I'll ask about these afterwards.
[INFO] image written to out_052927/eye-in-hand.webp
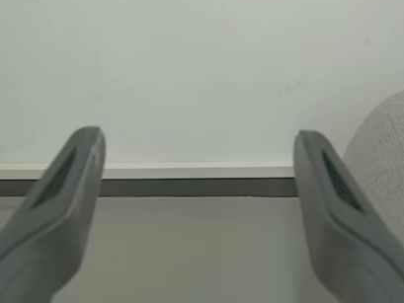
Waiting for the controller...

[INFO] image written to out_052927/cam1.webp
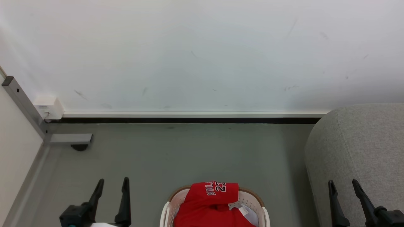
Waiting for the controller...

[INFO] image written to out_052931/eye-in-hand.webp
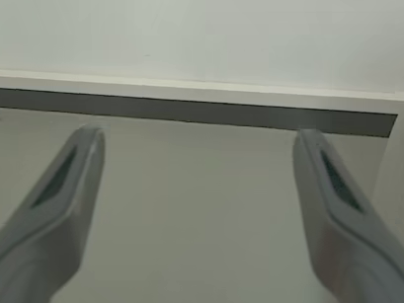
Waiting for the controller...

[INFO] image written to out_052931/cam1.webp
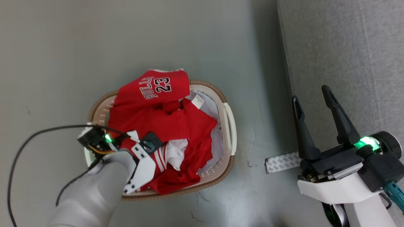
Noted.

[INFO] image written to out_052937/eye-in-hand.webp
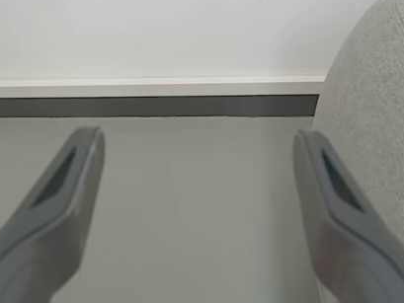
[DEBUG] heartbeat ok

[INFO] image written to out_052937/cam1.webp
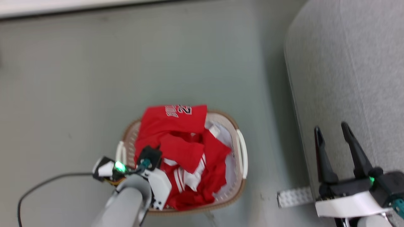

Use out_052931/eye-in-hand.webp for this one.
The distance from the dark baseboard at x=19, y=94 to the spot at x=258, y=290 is 17.9 in.
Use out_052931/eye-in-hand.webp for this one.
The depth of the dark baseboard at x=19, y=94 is 28.3 in.
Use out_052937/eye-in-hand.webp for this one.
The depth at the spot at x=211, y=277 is 21.7 in.
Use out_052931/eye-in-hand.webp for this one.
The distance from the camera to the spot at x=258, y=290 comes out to 20.3 in.
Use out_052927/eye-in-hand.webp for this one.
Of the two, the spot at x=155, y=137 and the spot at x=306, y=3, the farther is the spot at x=155, y=137.
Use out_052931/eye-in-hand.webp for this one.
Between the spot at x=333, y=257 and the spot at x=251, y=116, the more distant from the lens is the spot at x=251, y=116.
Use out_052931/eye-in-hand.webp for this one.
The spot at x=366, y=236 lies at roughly 3.1 in from the camera.
